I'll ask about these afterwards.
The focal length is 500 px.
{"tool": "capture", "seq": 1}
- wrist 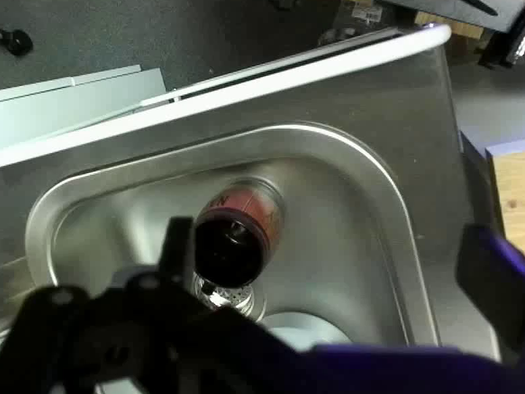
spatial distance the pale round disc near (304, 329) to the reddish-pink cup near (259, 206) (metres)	0.171
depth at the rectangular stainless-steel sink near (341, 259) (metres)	0.601
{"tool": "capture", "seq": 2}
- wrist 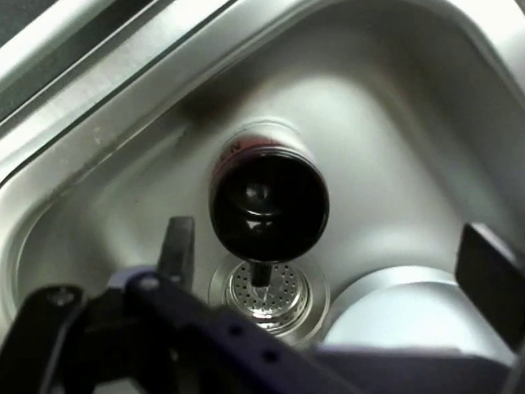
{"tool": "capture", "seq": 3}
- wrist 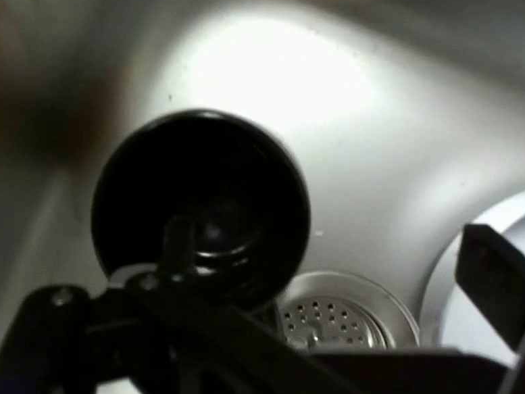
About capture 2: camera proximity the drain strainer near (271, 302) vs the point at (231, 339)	point at (231, 339)
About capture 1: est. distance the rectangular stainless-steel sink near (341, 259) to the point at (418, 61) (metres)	0.287
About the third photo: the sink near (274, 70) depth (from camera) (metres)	0.287
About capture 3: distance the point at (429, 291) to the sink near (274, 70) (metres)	0.152
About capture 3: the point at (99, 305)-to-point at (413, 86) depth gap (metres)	0.178
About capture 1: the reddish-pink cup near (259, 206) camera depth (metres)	0.550
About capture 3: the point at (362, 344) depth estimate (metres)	0.307
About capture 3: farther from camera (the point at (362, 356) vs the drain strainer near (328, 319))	drain strainer near (328, 319)
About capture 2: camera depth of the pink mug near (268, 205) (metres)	0.369
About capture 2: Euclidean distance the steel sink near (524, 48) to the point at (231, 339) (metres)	0.275
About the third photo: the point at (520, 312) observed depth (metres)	0.133
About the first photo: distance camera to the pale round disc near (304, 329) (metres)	0.612
